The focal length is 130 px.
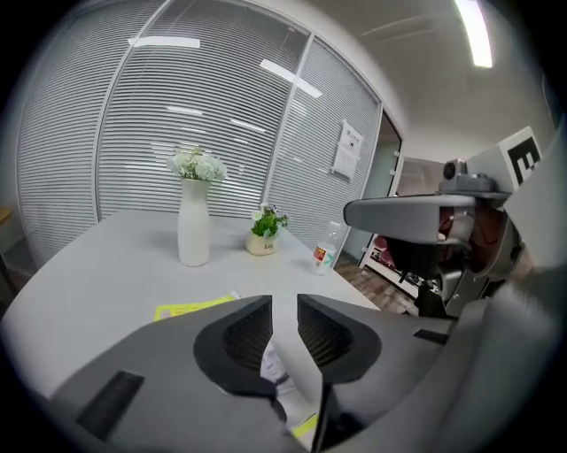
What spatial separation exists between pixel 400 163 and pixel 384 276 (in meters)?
1.97

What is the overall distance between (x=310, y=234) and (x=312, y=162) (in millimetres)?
649

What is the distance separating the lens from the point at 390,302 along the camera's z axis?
4.440 feet

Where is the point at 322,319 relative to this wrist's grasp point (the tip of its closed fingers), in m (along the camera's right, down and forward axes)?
(0.016, 0.006, -0.038)

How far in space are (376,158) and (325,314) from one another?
9.134ft

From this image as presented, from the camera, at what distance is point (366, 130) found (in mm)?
1127

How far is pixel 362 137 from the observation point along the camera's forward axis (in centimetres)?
111.9

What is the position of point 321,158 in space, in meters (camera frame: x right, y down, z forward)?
(0.307, -0.565, 1.015)

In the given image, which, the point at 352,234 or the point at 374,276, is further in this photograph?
the point at 352,234

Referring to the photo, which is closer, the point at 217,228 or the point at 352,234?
the point at 217,228

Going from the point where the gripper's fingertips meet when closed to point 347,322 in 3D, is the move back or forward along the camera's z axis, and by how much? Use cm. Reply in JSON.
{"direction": "back", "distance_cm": 5.2}

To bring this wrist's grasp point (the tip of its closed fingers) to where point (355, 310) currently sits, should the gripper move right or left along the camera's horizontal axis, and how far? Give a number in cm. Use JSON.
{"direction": "right", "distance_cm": 3.6}

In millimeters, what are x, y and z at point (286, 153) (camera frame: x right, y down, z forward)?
(18, -515, 866)

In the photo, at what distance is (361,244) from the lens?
2.18 m

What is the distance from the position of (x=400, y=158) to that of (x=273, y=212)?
2584 mm

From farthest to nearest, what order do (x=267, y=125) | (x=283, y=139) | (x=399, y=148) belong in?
(x=399, y=148), (x=283, y=139), (x=267, y=125)

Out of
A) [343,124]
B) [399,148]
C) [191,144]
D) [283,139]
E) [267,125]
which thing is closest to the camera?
[191,144]

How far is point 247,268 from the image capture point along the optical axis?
39.7 cm

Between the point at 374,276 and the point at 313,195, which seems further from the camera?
the point at 374,276

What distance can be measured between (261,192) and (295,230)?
458mm

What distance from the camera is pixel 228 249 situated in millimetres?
476

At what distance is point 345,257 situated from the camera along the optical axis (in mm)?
2413

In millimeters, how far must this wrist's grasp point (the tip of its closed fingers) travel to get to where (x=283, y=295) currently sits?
250

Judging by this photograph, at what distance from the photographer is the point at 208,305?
22.3 centimetres

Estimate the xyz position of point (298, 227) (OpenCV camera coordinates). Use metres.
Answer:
(0.123, 0.010, 1.164)

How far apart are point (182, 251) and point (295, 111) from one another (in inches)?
41.39

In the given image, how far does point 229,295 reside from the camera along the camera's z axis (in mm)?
282
